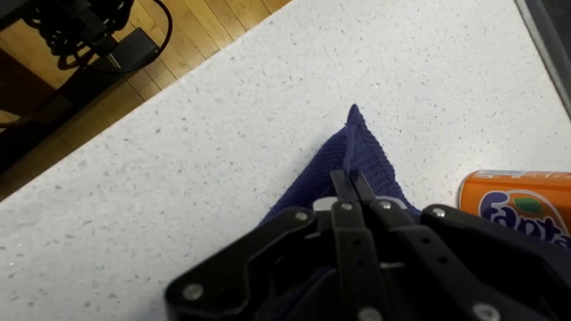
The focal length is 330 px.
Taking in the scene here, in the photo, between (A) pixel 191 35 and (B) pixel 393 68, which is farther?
(A) pixel 191 35

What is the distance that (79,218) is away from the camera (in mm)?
177

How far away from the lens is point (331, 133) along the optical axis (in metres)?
0.24

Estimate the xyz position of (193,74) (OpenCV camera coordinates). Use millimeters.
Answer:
(-59, -51, 202)

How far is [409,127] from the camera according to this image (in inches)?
10.63

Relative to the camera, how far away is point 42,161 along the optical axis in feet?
2.90

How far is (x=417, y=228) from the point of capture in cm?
10.4

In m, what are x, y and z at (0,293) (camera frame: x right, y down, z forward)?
(-0.145, 0.069, 0.164)

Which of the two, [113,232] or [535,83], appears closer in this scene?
[113,232]

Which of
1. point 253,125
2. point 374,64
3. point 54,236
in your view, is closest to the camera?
point 54,236

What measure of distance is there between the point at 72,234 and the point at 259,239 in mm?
129

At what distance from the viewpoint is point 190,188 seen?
0.657 feet

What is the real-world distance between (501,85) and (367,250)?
308 millimetres

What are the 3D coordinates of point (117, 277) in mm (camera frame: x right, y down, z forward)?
(-96, 69, 184)

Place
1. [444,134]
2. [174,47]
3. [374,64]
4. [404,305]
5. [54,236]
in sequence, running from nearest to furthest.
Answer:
[404,305] < [54,236] < [374,64] < [444,134] < [174,47]

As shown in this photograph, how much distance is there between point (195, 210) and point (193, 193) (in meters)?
0.01

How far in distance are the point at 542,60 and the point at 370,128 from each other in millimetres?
238

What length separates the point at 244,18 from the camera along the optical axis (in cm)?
110.6

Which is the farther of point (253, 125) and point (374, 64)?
point (374, 64)

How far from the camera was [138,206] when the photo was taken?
0.619 feet

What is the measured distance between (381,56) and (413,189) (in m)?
0.11

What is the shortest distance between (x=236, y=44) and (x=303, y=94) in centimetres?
5.6

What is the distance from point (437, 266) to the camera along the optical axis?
84 mm
